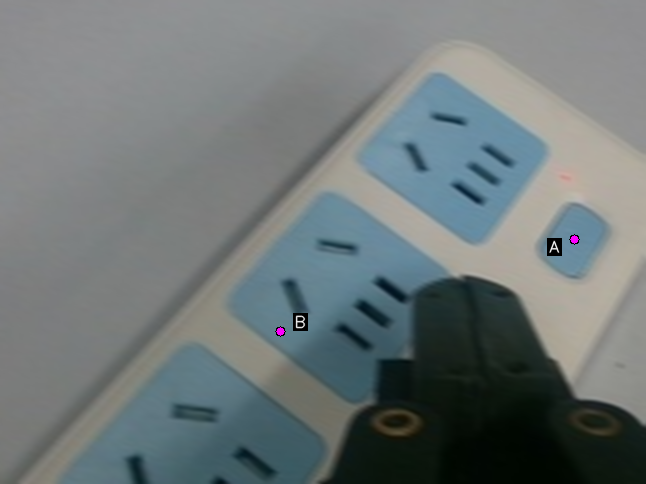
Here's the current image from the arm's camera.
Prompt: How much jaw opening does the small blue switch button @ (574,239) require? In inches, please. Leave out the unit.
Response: 0.5

